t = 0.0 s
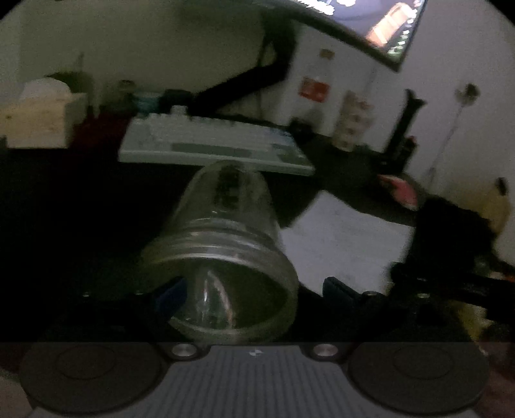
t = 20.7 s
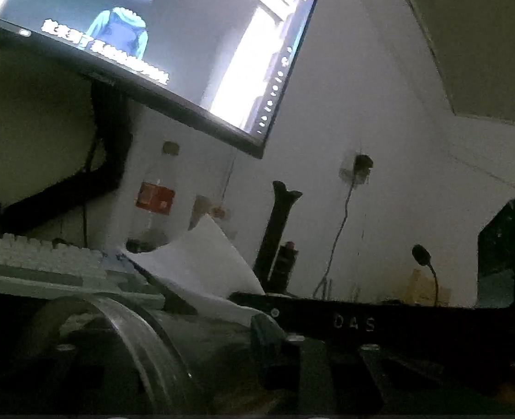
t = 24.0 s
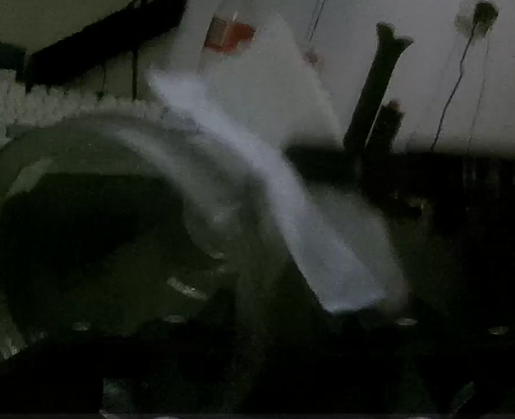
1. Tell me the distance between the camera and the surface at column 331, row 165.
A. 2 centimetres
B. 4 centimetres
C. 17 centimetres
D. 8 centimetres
C
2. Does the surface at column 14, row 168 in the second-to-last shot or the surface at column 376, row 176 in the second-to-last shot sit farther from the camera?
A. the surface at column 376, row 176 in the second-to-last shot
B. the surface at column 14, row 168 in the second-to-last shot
A
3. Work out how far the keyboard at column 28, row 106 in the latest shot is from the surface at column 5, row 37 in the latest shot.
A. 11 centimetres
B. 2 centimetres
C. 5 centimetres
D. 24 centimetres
D
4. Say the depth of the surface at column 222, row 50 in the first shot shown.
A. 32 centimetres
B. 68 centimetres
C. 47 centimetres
C
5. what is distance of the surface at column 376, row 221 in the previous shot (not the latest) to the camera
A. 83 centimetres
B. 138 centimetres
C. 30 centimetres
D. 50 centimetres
B
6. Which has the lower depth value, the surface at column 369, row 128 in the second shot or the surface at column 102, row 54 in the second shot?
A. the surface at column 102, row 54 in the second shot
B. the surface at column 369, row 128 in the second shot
A
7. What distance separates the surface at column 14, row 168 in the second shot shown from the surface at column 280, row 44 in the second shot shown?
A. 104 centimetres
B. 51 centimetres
B
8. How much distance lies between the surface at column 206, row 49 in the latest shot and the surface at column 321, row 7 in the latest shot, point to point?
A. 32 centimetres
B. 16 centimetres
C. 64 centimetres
A
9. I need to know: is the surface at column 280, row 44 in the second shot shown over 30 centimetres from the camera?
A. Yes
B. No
A
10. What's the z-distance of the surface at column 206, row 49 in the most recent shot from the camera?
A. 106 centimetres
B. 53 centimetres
B
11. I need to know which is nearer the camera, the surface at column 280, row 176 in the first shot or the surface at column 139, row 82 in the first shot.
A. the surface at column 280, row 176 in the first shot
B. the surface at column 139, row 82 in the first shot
A
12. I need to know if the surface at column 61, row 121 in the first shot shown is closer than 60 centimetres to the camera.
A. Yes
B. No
A
